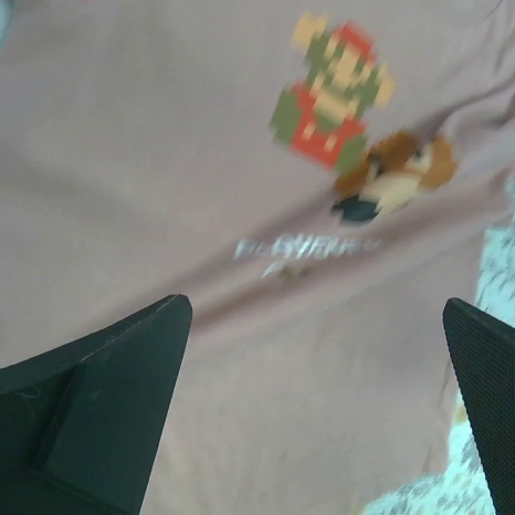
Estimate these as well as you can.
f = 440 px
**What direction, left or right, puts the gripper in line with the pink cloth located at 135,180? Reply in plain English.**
Measured against the claw, the pink cloth located at 135,180 lies left.

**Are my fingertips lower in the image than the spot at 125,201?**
Yes.

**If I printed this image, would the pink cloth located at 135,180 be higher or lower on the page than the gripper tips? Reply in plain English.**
In the image, the pink cloth located at 135,180 appears higher than the gripper tips.

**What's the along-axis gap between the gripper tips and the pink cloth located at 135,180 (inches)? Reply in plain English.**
The forward distance from the fingertips along the gripper's pointing direction to the pink cloth located at 135,180 is 4.3 in.

